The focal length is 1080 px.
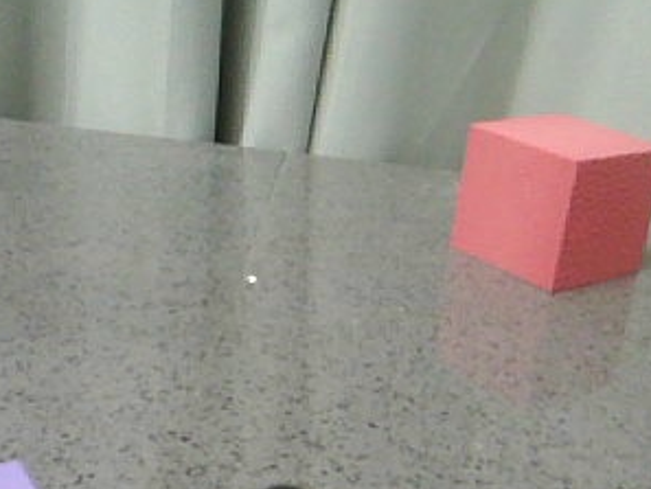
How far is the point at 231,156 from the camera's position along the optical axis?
621mm

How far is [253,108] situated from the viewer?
25.37 inches

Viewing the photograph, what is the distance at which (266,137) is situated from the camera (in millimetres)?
646

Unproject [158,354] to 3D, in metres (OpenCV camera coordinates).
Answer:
(-0.059, 0.039, 0.380)

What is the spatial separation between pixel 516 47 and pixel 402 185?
11.8 centimetres

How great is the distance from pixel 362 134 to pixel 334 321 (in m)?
0.242

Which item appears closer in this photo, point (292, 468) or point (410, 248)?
point (292, 468)

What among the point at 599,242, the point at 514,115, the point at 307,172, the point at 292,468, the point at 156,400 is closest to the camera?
the point at 292,468

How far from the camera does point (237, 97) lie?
0.654 metres

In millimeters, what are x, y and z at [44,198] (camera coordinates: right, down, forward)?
(-137, -23, 522)

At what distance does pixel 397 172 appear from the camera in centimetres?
62.2

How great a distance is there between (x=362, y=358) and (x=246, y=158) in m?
0.251

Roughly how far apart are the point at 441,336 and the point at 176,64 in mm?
288

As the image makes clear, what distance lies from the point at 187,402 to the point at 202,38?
331 mm

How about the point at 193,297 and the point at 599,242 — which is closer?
the point at 193,297

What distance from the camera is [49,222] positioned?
1.607 ft

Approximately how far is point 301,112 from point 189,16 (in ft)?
0.281

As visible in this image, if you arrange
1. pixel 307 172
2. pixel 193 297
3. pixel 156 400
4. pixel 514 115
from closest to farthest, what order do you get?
pixel 156 400 → pixel 193 297 → pixel 307 172 → pixel 514 115

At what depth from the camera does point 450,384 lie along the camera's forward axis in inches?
15.01

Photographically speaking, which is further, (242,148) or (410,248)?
(242,148)

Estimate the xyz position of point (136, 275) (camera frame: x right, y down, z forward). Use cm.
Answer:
(-7.8, 1.3, 44.3)

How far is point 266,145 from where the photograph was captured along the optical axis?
64.7cm

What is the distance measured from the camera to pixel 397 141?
2.132 ft
